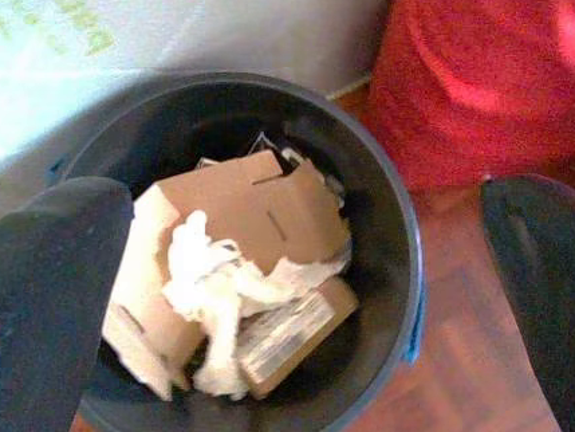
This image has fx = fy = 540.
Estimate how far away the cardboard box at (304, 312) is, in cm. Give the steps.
Actual size: about 12.7 cm
Opposite edges: (244, 373), (339, 279)
Apparent size = sqrt((339 - 244)^2 + (373 - 279)^2) = 134 px
Distance = focal length * actual size / apparent size = 540 * 12.7 / 134 = 51.2 cm
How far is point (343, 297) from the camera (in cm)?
53.4
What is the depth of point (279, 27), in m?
0.505
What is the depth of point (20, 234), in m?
0.073
